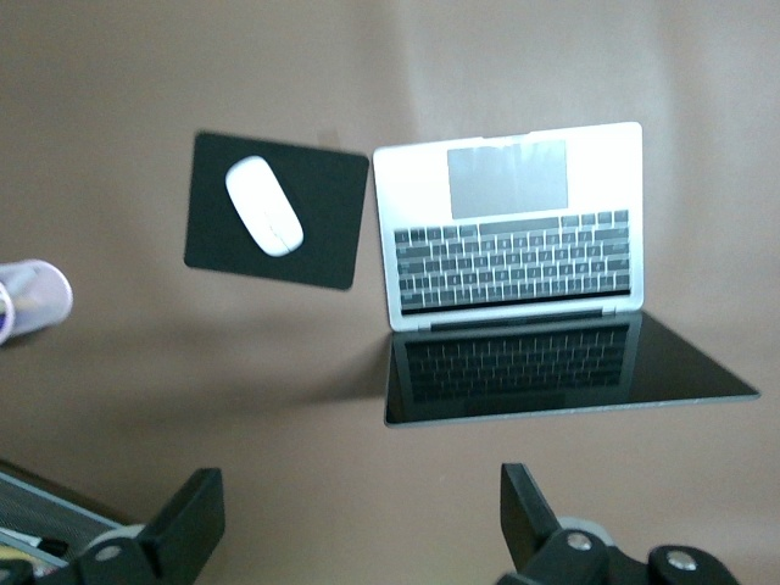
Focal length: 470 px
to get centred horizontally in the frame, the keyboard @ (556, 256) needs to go left.
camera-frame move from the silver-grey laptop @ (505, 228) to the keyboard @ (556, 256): 60 mm to the right, 32 mm down and 3 mm forward
